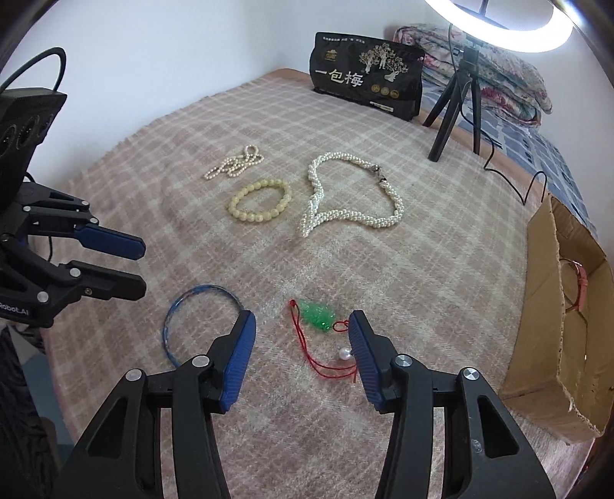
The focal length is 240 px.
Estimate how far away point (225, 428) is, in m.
0.11
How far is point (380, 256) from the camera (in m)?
0.18
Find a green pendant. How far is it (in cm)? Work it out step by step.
Location: (317, 315)
Opposite edges: (298, 306), (334, 321)
Apparent size = √((334 − 298)² + (321 − 306)²) = 39 px
Actual size ≈ 2.7 cm
Depth = focal length × actual size ÷ apparent size = 240 × 2.7 ÷ 39 = 16.6 cm
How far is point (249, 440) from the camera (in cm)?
11.0
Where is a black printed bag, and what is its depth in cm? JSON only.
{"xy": [365, 77], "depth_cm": 34.1}
